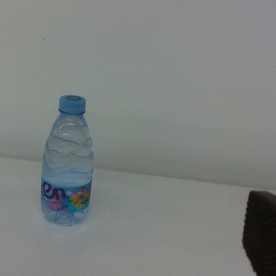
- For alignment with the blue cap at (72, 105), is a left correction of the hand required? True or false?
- true
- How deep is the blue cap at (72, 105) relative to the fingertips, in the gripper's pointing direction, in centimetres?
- 28.3 centimetres
